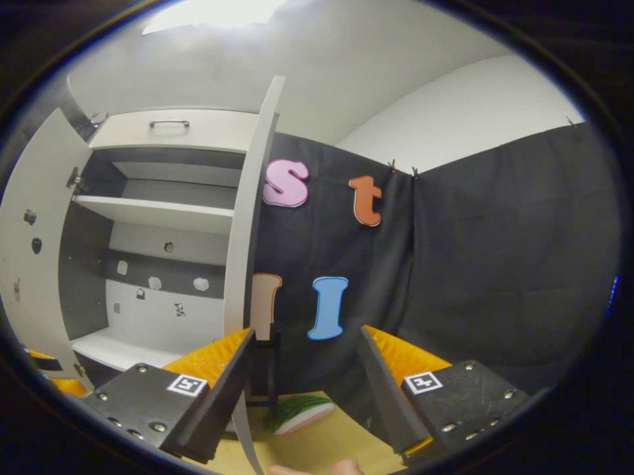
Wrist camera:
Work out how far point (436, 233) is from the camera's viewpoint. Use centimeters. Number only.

81.2

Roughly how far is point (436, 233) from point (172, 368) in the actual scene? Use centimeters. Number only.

95.3

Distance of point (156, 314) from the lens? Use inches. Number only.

21.7

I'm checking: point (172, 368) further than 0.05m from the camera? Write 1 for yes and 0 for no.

1

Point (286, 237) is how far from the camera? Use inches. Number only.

32.1

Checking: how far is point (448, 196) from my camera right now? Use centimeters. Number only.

78.7

